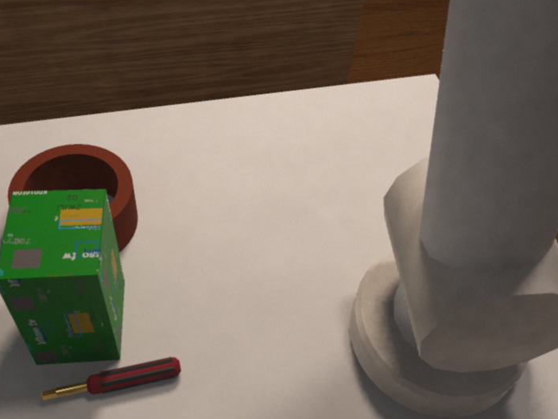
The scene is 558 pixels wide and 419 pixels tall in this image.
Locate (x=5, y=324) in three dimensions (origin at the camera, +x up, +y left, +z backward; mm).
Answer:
(-90, 215, -504)

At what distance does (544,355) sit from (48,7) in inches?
27.62

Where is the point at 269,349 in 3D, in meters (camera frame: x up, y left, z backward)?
(-0.111, 0.008, -0.508)

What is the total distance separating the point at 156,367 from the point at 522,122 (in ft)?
1.052

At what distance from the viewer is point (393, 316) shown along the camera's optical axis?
1.623ft

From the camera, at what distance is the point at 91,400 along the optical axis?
47.2 centimetres

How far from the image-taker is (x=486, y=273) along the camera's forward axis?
1.227ft

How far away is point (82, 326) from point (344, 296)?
216 mm

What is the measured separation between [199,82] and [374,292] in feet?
1.875

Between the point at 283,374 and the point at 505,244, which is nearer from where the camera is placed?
the point at 505,244

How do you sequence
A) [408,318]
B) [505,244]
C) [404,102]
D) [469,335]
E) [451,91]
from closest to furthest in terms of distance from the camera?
[451,91]
[505,244]
[469,335]
[408,318]
[404,102]

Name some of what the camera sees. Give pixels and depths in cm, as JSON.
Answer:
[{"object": "screwdriver", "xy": [121, 378], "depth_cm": 46.9}, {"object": "box", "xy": [63, 275], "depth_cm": 39.6}]

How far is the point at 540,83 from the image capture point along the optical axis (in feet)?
0.846

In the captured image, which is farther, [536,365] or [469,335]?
[536,365]

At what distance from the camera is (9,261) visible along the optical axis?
1.311 feet

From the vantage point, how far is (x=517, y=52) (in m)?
0.252

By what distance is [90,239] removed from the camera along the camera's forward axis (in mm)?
414

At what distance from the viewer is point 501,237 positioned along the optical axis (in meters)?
0.346
